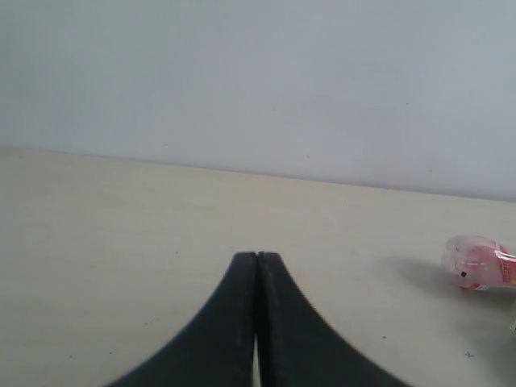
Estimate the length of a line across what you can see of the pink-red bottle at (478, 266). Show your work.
Real size: about 6.7 cm
Edges: (478, 235), (478, 290)
Size in the image = 290 - 235 = 55 px
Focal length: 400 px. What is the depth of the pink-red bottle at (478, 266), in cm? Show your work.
Depth = focal length * real size / size in the image = 400 * 6.7 / 55 = 48.7 cm
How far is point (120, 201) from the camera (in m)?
0.55
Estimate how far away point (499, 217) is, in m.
0.73
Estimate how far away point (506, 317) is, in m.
0.47
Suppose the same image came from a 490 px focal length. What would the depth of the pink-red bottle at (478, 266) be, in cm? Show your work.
Depth = focal length * real size / size in the image = 490 * 6.7 / 55 = 59.7 cm
